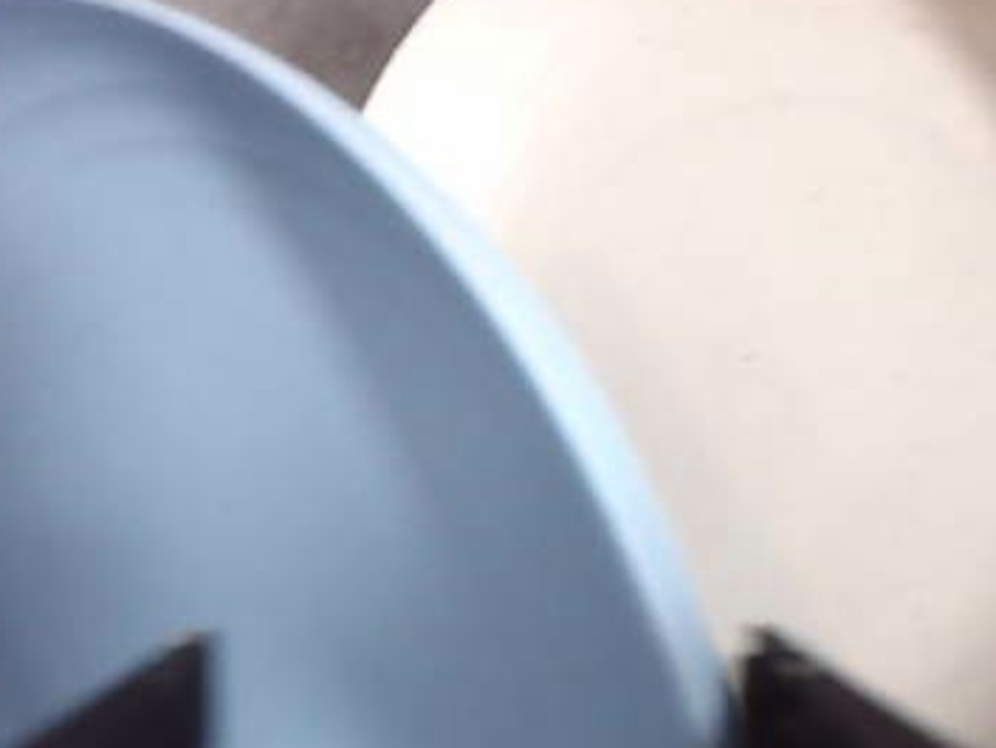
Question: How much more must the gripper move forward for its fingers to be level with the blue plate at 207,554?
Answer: The blue plate at 207,554 is 4.6cm ahead.

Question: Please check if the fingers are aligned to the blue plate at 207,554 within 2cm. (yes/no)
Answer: no

